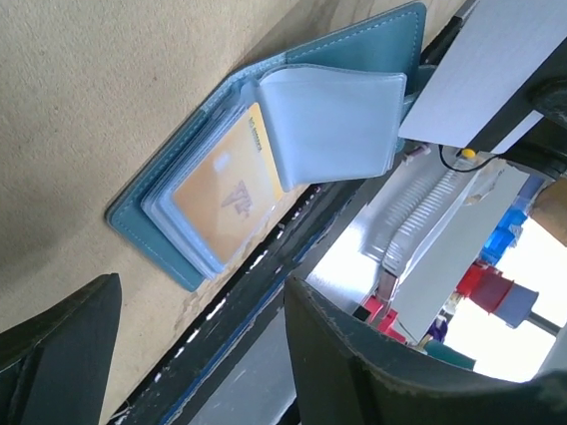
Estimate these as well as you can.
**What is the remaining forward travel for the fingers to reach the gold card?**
2.3 in

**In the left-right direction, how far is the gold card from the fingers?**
0.4 in right

